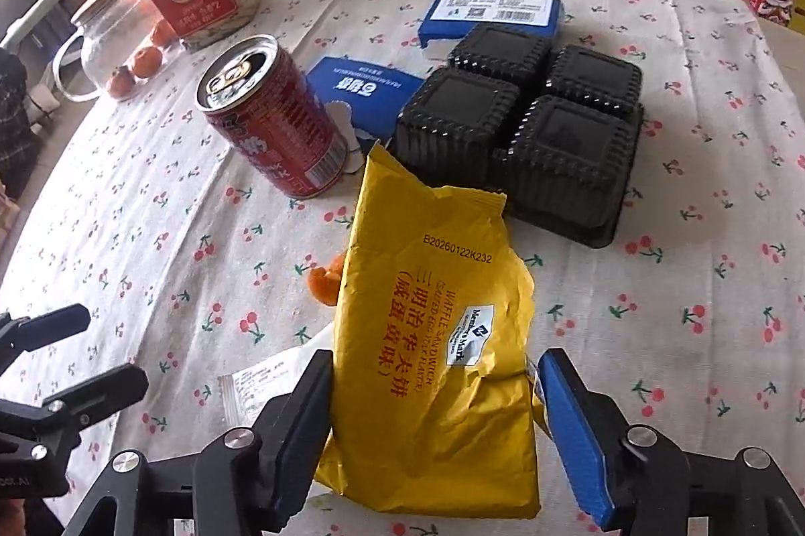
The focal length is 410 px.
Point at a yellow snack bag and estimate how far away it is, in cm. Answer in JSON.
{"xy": [432, 432], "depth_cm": 10.8}
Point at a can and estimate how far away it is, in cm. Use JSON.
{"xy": [254, 94], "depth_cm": 15.5}
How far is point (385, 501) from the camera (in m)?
0.100
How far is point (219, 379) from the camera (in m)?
0.185
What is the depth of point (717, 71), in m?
0.221
